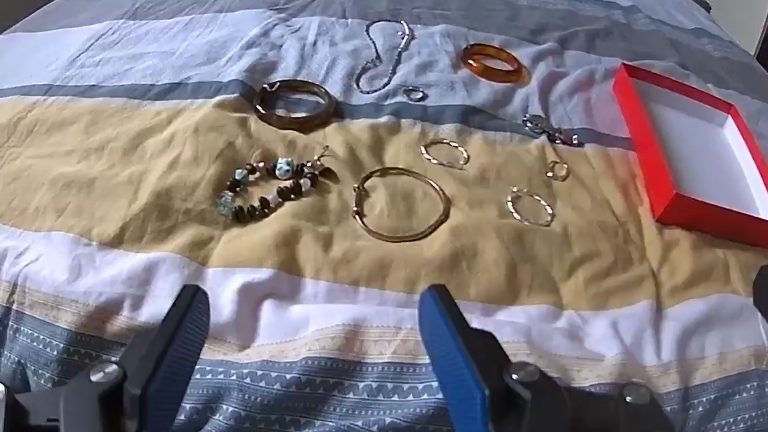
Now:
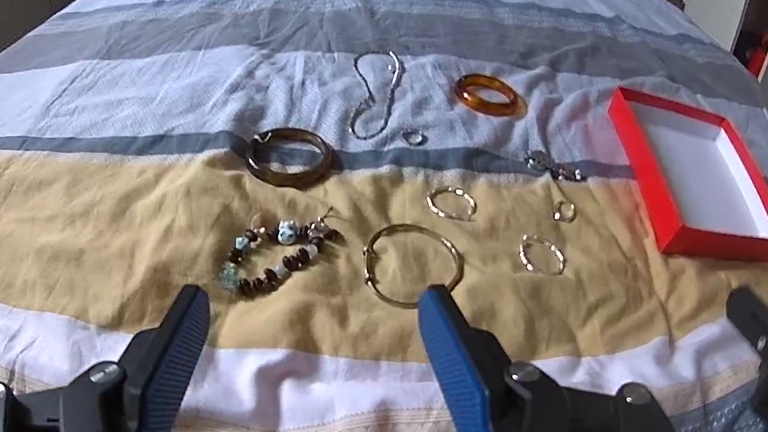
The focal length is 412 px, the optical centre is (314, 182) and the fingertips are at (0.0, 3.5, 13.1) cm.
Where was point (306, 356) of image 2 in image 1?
[289, 278]
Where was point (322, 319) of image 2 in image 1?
[307, 242]
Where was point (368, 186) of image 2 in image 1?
[366, 133]
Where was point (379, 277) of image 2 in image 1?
[366, 212]
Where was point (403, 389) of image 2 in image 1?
[376, 310]
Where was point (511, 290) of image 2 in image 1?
[495, 234]
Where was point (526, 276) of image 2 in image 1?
[511, 223]
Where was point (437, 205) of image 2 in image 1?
[430, 153]
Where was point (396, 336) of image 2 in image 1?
[376, 264]
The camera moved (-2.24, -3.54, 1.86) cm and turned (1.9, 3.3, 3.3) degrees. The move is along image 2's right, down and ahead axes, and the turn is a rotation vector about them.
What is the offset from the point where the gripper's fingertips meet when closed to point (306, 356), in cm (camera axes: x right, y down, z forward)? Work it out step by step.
Same point in image 1: (289, 278)
Lens distortion: too large to triangulate
Estimated depth: about 23.4 cm
Right of the camera: about -0.5 cm
Down from the camera: about 10.5 cm
Offset = (right, down, depth) - fingertips = (-0.5, 10.5, 23.4) - (0.0, 3.5, 13.1) = (-0.5, 7.0, 10.3) cm
Between the fingers? no
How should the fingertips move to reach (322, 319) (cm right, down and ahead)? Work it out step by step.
Same point in image 1: (307, 242)
Lens distortion: too large to triangulate
Estimated depth: about 24.6 cm
Right of the camera: about 0.5 cm
Down from the camera: about 8.5 cm
Offset = (right, down, depth) - fingertips = (0.5, 8.5, 24.6) - (0.0, 3.5, 13.1) = (0.5, 5.0, 11.5) cm
Between the fingers? no
